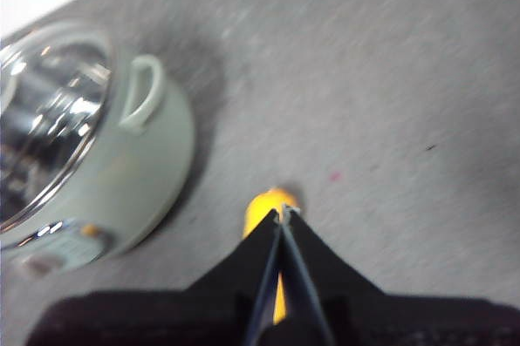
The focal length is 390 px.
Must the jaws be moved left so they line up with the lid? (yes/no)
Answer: yes
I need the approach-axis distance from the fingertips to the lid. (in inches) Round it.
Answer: roughly 13 inches
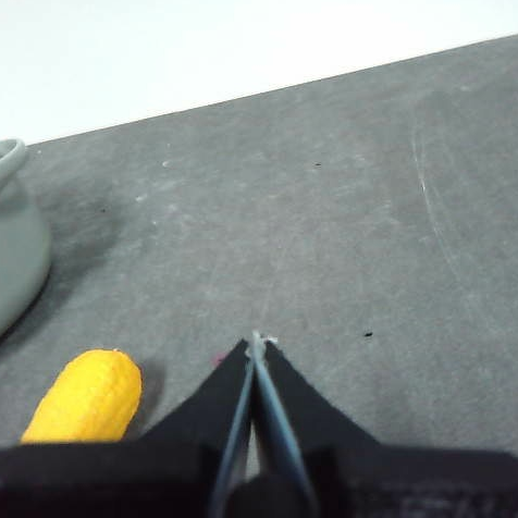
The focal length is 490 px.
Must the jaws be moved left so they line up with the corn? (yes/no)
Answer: yes
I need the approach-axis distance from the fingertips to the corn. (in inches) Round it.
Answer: roughly 3 inches
